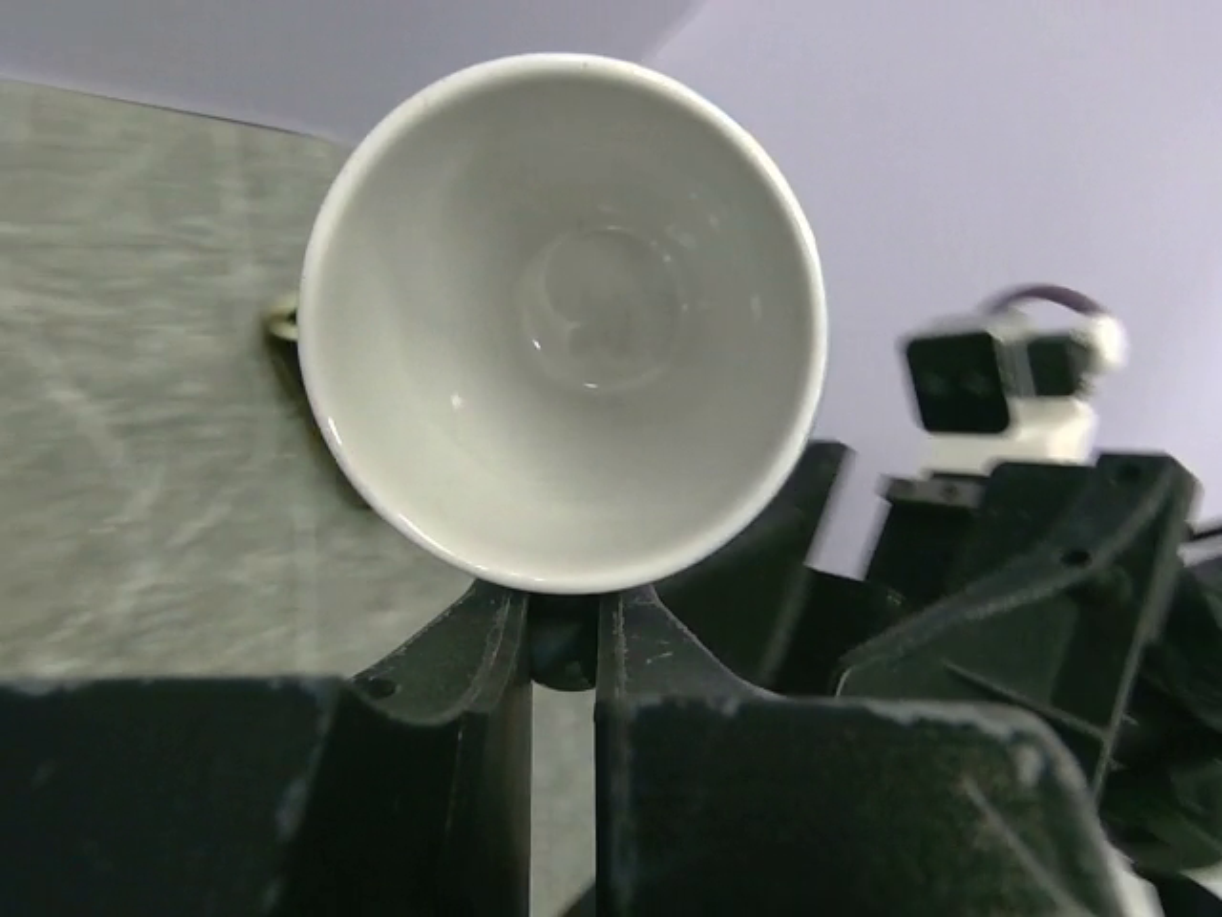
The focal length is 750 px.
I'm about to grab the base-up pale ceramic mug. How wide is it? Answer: 6.5 centimeters
